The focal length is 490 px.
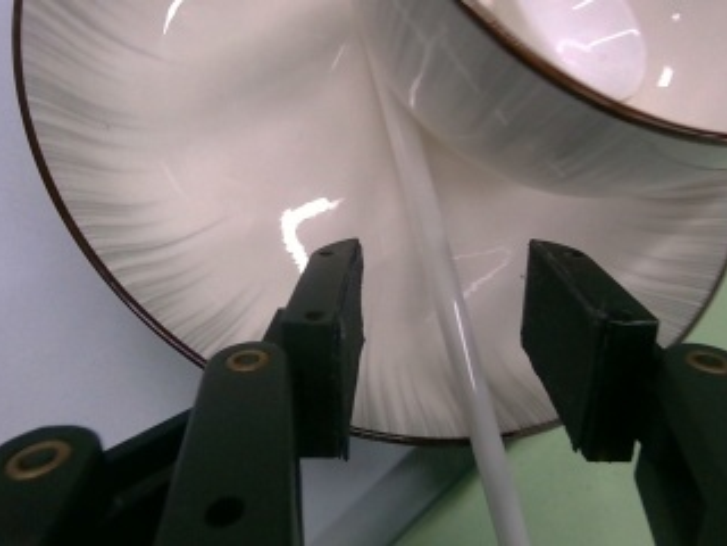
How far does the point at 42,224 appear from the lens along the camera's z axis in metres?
0.126

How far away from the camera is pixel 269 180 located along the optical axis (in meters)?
0.132

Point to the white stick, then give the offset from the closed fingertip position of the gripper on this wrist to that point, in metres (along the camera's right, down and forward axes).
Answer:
(448, 331), offset (0.003, 0.012, 0.007)

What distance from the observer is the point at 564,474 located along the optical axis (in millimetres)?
130

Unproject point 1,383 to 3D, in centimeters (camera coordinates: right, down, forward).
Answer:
(-8.2, 2.5, 11.7)

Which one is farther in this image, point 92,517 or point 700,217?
point 700,217

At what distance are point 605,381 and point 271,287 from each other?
0.247 ft

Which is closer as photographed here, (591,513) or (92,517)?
(92,517)

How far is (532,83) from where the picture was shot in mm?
73

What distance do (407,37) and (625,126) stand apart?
0.130ft

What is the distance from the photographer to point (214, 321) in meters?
0.104

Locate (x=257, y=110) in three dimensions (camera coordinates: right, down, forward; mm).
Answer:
(-28, -44, 136)

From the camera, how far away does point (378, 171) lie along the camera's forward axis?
0.448 ft

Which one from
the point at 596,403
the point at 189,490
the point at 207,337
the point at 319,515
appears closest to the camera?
the point at 189,490

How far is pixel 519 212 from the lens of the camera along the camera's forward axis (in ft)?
0.459

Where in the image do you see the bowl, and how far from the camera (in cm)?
(598, 94), 7.1 cm

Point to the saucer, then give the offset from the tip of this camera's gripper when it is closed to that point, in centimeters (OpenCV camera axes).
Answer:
(187, 185), offset (-6.0, -2.4, 1.4)

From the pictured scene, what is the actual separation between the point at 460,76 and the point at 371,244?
57 millimetres

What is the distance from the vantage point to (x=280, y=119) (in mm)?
137

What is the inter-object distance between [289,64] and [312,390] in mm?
102
